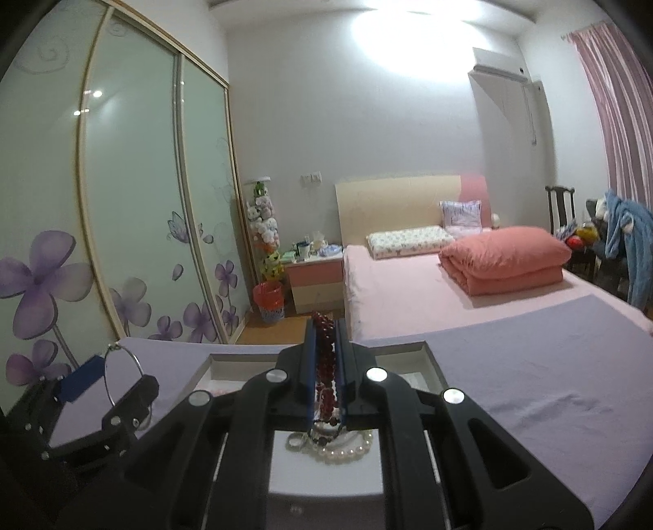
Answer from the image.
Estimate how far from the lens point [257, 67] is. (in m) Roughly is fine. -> 1.8
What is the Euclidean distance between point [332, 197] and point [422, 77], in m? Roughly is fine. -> 1.5
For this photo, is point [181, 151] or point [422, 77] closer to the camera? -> point [181, 151]
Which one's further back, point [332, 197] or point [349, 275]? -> point [332, 197]
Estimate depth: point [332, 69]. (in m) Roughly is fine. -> 1.8
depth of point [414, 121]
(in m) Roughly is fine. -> 1.9
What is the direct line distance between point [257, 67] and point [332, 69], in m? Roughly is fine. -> 0.7
